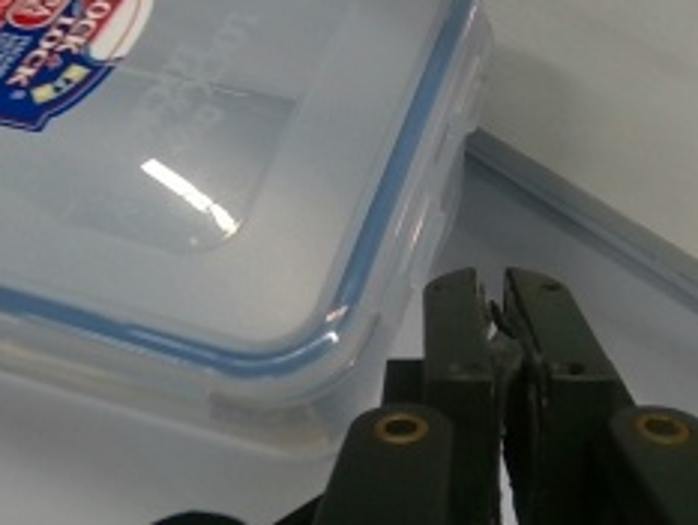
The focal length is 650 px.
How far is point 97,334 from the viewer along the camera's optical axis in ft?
0.387

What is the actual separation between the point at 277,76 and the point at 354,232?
0.142ft

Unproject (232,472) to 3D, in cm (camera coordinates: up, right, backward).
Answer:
(-5.4, -2.9, -17.1)

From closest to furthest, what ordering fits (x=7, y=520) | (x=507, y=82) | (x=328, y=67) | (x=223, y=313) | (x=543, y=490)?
(x=543, y=490) → (x=223, y=313) → (x=328, y=67) → (x=7, y=520) → (x=507, y=82)

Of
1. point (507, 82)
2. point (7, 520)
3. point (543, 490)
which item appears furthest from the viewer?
point (507, 82)

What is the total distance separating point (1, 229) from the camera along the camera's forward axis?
0.130 metres

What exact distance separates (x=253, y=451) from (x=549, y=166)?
4.60 inches

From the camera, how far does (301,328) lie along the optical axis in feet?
0.375

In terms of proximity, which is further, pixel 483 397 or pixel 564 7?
pixel 564 7

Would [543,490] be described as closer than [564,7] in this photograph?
Yes

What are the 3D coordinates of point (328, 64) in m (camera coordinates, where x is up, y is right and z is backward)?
(0.043, -0.004, -0.144)

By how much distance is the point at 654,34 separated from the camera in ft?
0.712

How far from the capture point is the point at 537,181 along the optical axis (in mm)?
196

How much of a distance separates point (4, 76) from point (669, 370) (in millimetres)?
176

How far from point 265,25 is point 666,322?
13.2 cm

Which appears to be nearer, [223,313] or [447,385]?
[447,385]

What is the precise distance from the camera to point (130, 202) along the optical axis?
0.130 m

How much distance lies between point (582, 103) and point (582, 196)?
0.036 m

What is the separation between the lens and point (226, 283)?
0.392ft

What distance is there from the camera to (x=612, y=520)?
0.215ft

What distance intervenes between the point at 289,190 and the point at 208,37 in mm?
46

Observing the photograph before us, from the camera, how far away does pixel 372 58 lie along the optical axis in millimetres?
144

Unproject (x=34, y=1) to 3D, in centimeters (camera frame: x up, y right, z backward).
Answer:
(5.9, -7.1, -16.1)
